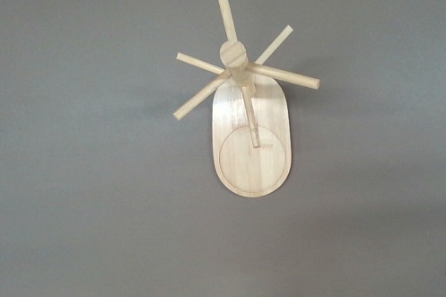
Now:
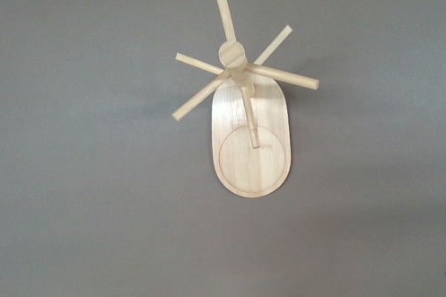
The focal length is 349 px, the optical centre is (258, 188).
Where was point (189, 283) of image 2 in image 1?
[190, 283]
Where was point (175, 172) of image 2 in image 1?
[175, 172]
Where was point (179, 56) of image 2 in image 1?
[180, 55]
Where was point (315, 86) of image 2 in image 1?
[316, 86]
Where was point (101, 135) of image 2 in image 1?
[102, 134]
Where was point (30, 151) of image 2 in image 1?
[30, 150]
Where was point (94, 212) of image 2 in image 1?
[95, 211]
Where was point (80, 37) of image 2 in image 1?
[81, 36]
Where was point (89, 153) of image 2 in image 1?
[89, 153]
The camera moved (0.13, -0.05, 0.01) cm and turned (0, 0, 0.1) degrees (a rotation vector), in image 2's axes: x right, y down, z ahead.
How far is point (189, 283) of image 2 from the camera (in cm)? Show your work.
In image 1: (190, 283)
Lens distortion: small
Without the rotation = (190, 283) rotated by (0, 0, -0.1) degrees = (190, 283)
Parallax in x = 190 - 189 = 1 px, too small to triangulate
Estimated depth: about 66.9 cm
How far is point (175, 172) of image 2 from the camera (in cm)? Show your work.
In image 1: (175, 172)
Lens distortion: small
Without the rotation = (175, 172) rotated by (0, 0, -0.1) degrees = (175, 172)
Parallax in x = 175 - 175 = 0 px, too small to triangulate
Estimated depth: about 63.5 cm
